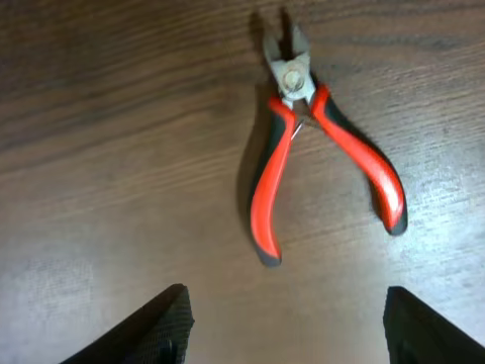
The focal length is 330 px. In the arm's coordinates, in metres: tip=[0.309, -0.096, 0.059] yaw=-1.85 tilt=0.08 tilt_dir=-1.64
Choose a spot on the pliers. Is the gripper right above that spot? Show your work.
Pliers: pixel (294, 80)
Where the gripper would land: (274, 205)
Gap right in the image ~ 0.008 m
Gap up in the image ~ 0.055 m
Image right, in the arm's axes = (cos(yaw), sin(yaw)) = (cos(-1.85), sin(-1.85)) = (-0.276, -0.961)
Image up, in the arm's axes = (-sin(yaw), cos(yaw)) = (0.961, -0.276)
Move = gap right * image right + gap up * image up = 0.008 * (-0.276, -0.961) + 0.055 * (0.961, -0.276) = (0.051, -0.023) m
Target = tip + move = (0.309, -0.096) + (0.051, -0.023) = (0.360, -0.119) m
Distance to move = sqrt(0.051**2 + (-0.023)**2) = 0.056 m
Lined up (within 0.02 m)? 0.056 >= 0.02, so no
